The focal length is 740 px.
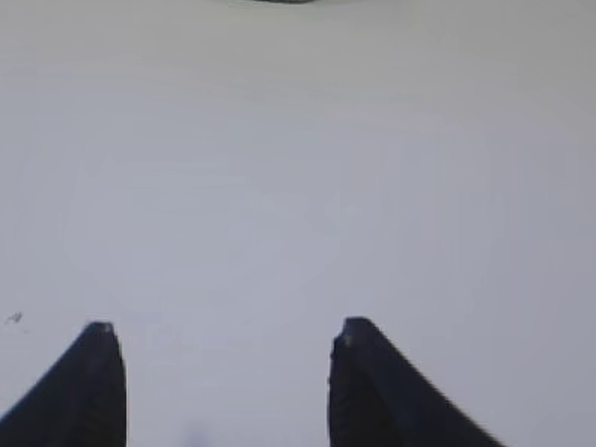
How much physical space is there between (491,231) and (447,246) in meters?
0.029

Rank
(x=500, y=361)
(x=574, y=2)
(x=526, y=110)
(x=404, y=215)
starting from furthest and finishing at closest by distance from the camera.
(x=574, y=2), (x=526, y=110), (x=404, y=215), (x=500, y=361)

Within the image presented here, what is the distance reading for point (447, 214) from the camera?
0.426m

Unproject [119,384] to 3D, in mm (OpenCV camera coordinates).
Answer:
(-26, 24, 108)

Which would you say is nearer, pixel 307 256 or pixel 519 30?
pixel 307 256

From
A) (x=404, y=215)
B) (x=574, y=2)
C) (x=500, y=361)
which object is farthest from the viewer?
(x=574, y=2)

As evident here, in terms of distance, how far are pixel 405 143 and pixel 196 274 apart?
0.158 metres

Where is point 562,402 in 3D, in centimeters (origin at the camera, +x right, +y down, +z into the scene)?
(12.3, 8.4, 36.8)

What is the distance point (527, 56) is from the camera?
515 millimetres

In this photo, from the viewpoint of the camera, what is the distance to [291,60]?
19.13 inches

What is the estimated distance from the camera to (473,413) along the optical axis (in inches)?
14.10

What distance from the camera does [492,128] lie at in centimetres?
47.1

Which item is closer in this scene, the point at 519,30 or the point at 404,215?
the point at 404,215

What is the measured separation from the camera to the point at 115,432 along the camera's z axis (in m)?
0.106

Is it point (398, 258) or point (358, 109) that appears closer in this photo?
point (398, 258)

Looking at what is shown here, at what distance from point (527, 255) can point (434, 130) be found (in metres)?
0.097

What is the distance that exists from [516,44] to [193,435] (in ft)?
1.146

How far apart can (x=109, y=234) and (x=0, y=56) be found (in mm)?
159

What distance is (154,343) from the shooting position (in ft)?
1.169

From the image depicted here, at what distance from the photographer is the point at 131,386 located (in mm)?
343

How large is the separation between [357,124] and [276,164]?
0.205 feet

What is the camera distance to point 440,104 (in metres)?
0.478

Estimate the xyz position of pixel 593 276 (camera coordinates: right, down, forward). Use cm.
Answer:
(15.6, 2.7, 41.3)
